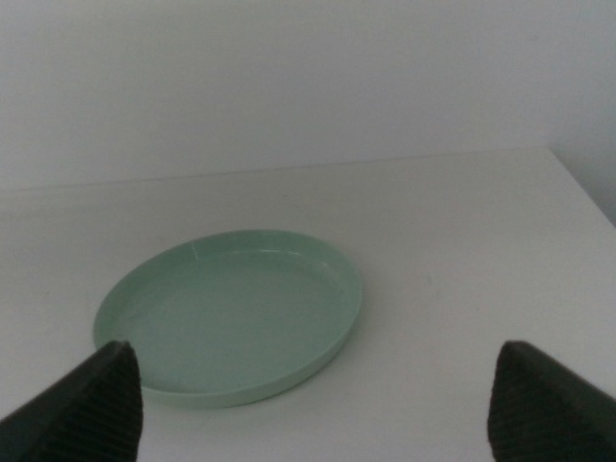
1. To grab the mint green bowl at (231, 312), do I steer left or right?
left
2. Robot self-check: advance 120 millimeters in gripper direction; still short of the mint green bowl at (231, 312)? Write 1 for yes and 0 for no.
1
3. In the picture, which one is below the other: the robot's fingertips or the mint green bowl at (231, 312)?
the robot's fingertips
